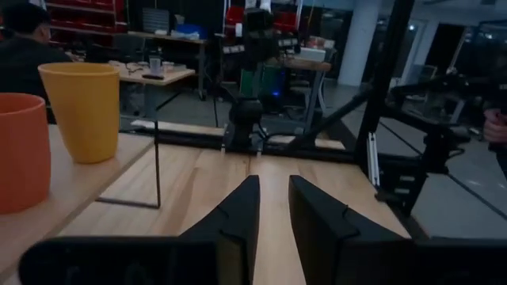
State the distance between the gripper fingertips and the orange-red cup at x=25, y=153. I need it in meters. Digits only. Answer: 0.262
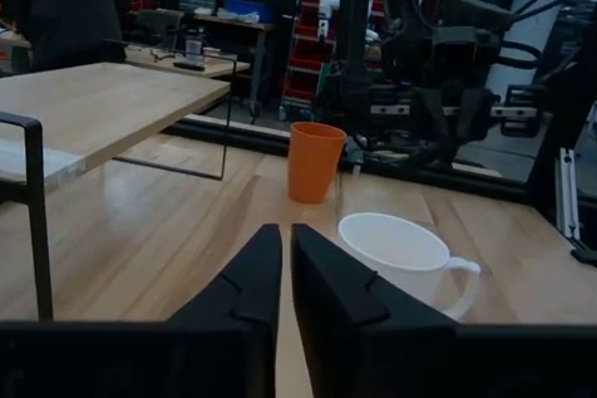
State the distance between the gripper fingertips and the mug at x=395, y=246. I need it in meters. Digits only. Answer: 0.257
